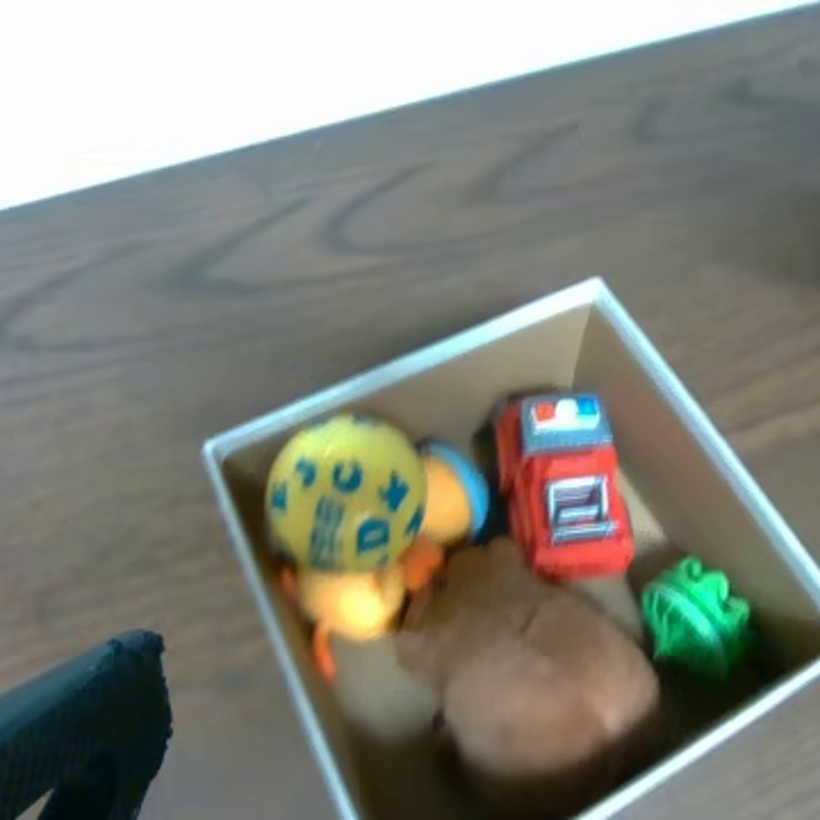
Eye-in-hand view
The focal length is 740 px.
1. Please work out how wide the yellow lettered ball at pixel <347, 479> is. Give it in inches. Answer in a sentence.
Measured across, the yellow lettered ball at pixel <347, 479> comes to 2.3 inches.
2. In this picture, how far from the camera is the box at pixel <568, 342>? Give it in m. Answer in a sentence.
From the lens, the box at pixel <568, 342> is about 0.358 meters away.
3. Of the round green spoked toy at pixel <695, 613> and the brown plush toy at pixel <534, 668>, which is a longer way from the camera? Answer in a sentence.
As for the round green spoked toy at pixel <695, 613> and the brown plush toy at pixel <534, 668>, the farther away is the round green spoked toy.
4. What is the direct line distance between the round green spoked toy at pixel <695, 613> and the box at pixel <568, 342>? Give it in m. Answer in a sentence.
The distance separating the round green spoked toy at pixel <695, 613> and the box at pixel <568, 342> is roughly 0.137 meters.
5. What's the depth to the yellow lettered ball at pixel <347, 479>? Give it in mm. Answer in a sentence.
The yellow lettered ball at pixel <347, 479> has a depth from the camera of 273 millimeters.
